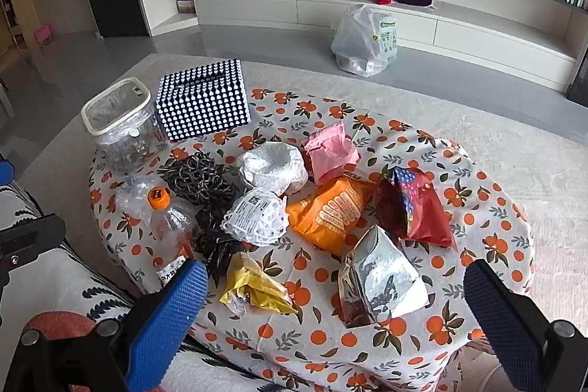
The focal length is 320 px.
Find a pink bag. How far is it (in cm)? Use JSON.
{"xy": [331, 152], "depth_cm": 55.1}
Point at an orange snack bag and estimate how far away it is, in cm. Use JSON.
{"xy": [331, 211], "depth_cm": 47.3}
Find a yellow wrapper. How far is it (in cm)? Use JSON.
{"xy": [256, 289], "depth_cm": 38.8}
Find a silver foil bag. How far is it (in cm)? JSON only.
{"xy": [380, 281], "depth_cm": 40.0}
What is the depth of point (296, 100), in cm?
71.6
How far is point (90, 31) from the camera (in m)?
2.56
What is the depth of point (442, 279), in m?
0.43
